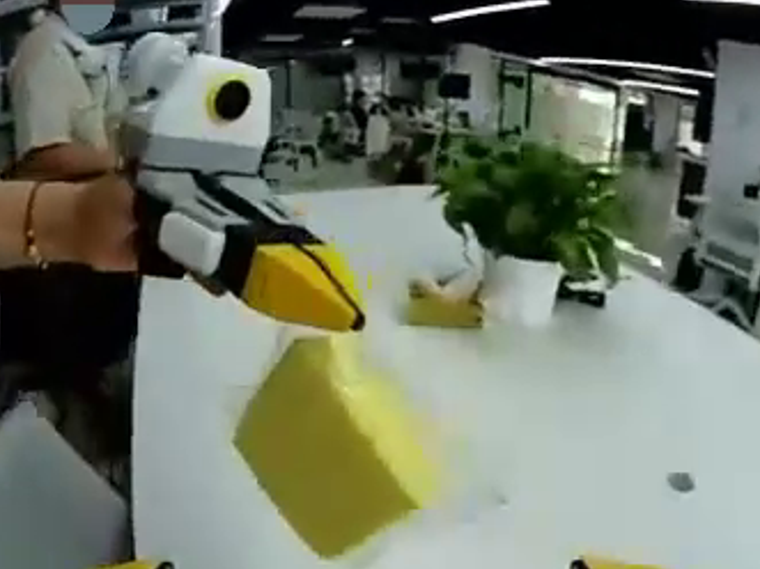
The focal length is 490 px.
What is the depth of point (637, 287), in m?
1.056
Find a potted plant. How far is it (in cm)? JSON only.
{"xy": [543, 212], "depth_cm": 72.3}
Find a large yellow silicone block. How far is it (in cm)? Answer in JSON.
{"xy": [329, 437], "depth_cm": 20.1}
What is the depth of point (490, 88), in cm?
517.3
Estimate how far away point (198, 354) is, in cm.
74.4
